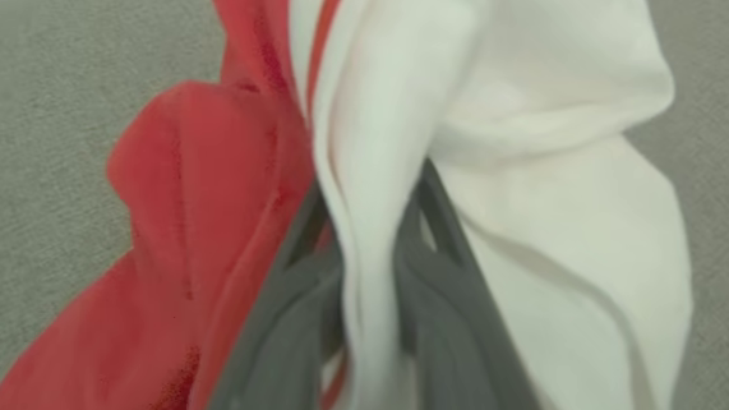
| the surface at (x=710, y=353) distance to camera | 26.5 centimetres |
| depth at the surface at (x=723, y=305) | 27.8 centimetres |
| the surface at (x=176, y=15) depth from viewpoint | 32.9 centimetres |
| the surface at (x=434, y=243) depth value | 9.8 centimetres |
